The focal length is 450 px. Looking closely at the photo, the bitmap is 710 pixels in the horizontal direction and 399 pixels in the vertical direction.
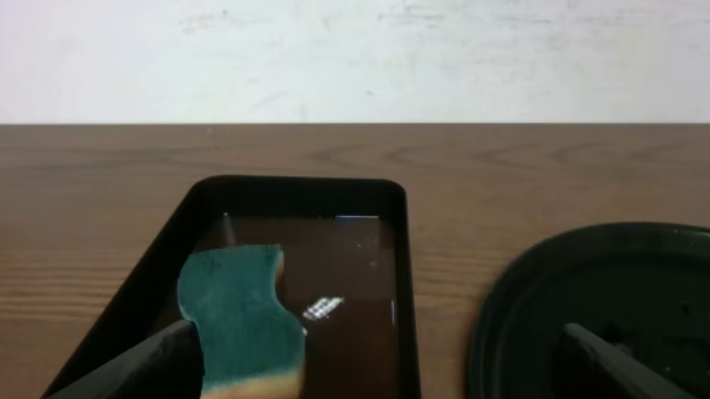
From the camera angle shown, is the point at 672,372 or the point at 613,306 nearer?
the point at 672,372

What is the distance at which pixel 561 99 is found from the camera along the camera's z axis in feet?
1.926

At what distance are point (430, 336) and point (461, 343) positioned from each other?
0.070 ft

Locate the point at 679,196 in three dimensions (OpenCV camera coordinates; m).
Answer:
(0.341, -0.003, 0.446)

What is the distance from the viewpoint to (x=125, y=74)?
22.30 inches

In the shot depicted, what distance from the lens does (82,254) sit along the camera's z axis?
0.378m

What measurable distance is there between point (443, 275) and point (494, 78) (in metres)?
0.329

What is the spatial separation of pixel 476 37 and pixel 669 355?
40.6 cm

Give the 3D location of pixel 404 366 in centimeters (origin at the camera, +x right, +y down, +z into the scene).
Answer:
(3.0, 10.3, 27.4)

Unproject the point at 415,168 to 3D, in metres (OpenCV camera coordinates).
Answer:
(0.068, -0.035, 0.500)

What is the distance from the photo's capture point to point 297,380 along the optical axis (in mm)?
250

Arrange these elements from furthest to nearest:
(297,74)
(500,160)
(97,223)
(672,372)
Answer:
(297,74) → (500,160) → (97,223) → (672,372)

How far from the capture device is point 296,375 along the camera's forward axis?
0.816 feet

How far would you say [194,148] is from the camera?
54.6cm

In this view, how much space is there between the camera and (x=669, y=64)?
565 mm

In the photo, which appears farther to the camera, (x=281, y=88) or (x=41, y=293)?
(x=281, y=88)

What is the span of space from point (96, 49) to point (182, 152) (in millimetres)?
169

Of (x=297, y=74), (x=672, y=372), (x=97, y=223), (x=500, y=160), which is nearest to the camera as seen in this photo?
(x=672, y=372)

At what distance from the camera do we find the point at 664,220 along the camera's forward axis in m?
0.411

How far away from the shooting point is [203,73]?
56.6 cm

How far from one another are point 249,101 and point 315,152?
12.6 cm

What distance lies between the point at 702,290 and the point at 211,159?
19.24 inches

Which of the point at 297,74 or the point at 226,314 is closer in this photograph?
the point at 226,314
